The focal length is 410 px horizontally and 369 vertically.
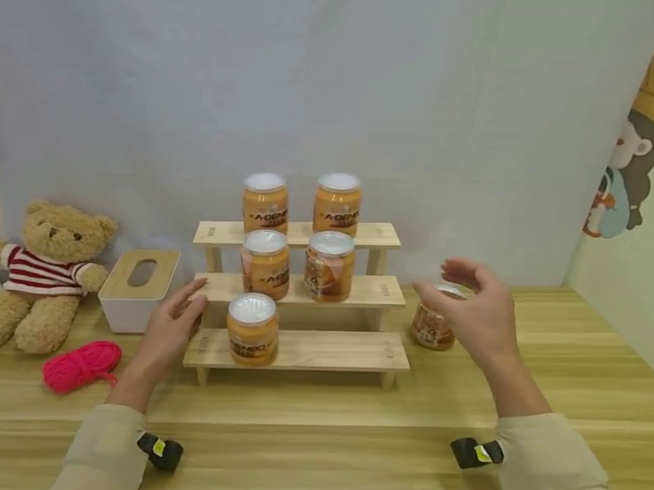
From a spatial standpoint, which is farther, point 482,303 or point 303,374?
point 303,374

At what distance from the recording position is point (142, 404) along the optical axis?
1.469 ft

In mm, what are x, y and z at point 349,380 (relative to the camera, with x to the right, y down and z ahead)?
(29, 207, 589)

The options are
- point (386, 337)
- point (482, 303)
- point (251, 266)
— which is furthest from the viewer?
point (386, 337)

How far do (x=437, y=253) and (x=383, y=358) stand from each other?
0.918 feet

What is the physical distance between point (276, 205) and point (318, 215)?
6.2 centimetres

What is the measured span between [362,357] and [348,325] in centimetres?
14.7

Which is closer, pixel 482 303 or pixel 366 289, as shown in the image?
pixel 482 303

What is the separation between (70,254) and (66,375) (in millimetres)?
219

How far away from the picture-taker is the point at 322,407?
547 millimetres

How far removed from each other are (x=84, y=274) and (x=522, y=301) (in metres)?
0.755

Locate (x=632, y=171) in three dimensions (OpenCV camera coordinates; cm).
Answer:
(45.7, -12.4, 69.1)

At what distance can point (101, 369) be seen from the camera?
21.45 inches

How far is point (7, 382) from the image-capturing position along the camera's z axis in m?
0.526

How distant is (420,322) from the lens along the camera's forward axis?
2.140 feet

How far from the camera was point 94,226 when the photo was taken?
645mm

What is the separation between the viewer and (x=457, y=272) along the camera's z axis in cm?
53.6

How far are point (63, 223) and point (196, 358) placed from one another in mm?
337

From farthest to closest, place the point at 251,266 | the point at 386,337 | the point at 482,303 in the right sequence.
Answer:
1. the point at 386,337
2. the point at 251,266
3. the point at 482,303

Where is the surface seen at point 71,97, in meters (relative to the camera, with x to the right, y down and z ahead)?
(-0.398, -0.255, 0.592)

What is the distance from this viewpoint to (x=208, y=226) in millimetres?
614

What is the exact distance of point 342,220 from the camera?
1.897 feet
